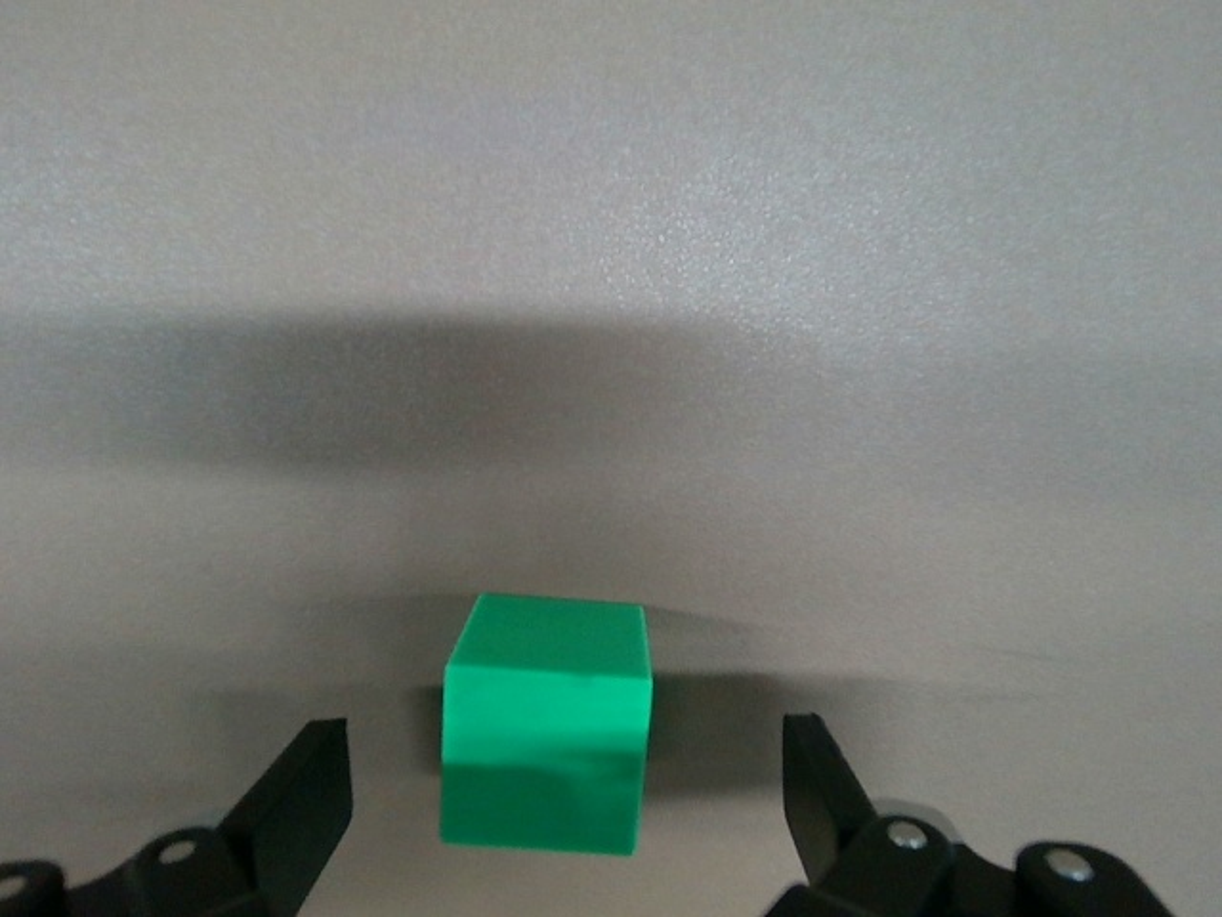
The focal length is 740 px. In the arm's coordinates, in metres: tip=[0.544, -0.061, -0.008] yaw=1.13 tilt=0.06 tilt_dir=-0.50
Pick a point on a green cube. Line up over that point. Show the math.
Green cube: pixel (543, 751)
Going straight down, the gripper lands at: (567, 730)
Gap right in the image ≈ -0.001 m
Gap up in the image ≈ 0.018 m (measured parallel to the ground, though from here the point appears below the landing spot)
Image right, in the arm's axes = (cos(yaw), sin(yaw)) = (cos(1.13), sin(1.13)) = (0.427, 0.904)
Image up, in the arm's axes = (-sin(yaw), cos(yaw)) = (-0.904, 0.427)
Move = gap right × image right + gap up × image up = -0.001 × (0.427, 0.904) + 0.018 × (-0.904, 0.427) = (-0.017, 0.007) m
Target = tip + move = (0.544, -0.061) + (-0.017, 0.007) = (0.527, -0.054) m
Length of the move = √((-0.017)² + 0.007²) = 0.018 m
Lined up before moving (within 0.02 m)? 0.018 < 0.02, so yes
